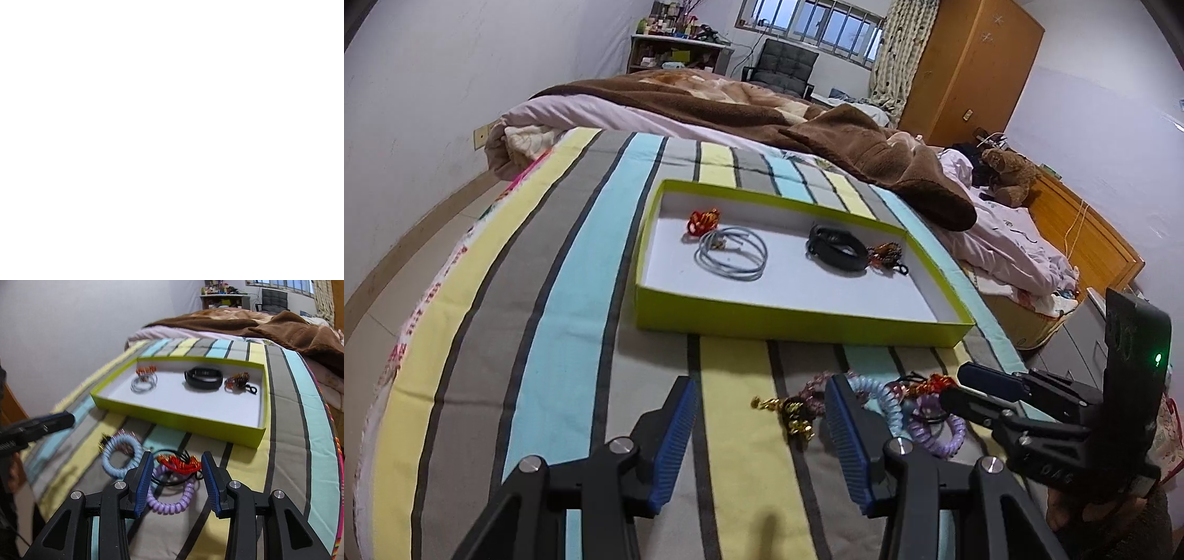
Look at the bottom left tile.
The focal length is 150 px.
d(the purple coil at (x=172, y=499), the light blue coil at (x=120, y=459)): 8.2 cm
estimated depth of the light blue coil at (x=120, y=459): 17.6 cm
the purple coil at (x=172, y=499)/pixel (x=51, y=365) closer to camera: the purple coil at (x=172, y=499)
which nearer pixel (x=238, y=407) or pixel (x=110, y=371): pixel (x=238, y=407)
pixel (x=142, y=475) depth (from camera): 8.8 cm
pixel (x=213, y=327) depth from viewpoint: 67.2 cm
